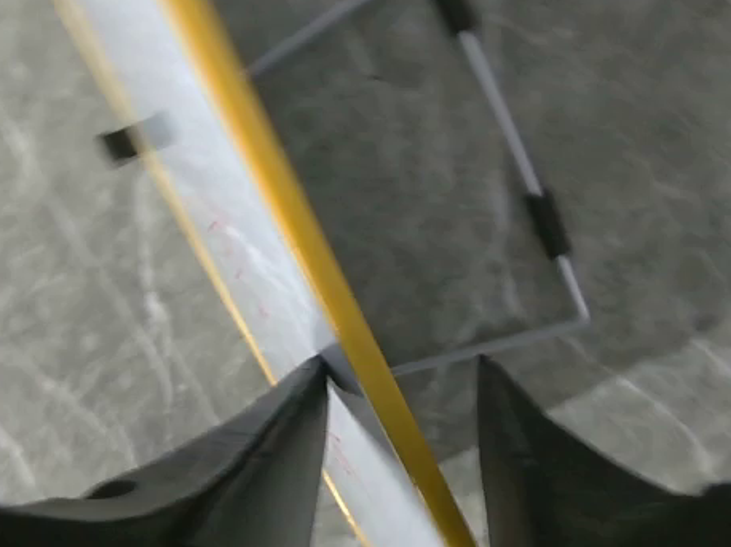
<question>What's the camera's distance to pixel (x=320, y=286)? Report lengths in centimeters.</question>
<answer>11.0</answer>
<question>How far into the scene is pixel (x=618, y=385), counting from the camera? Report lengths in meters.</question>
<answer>0.256</answer>
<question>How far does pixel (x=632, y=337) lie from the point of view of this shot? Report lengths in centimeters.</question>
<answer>24.4</answer>
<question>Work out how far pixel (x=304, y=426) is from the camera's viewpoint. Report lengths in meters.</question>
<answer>0.119</answer>
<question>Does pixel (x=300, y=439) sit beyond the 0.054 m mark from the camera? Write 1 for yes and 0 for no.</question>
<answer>1</answer>
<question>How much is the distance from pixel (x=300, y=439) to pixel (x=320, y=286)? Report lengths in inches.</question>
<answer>1.1</answer>
